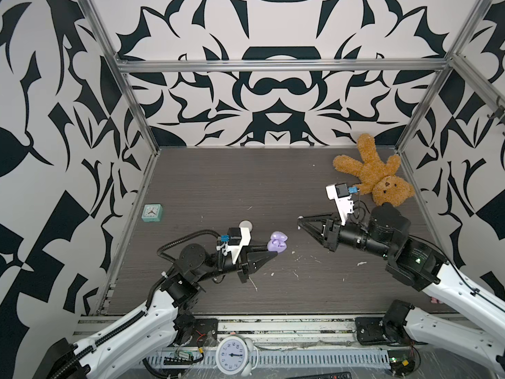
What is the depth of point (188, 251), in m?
0.56
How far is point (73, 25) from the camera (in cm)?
76.9
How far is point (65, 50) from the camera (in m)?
0.73
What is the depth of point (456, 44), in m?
0.89
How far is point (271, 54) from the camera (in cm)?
94.1
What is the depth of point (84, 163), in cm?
81.0
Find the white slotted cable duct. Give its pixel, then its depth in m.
(266, 358), 0.720 m
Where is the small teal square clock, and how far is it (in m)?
(153, 212), 0.990 m
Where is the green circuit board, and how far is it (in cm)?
(402, 362), 71.8 cm
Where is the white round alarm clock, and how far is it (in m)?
(235, 354), 0.698 m
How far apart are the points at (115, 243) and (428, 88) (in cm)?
136.0
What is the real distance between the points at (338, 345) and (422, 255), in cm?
41.4
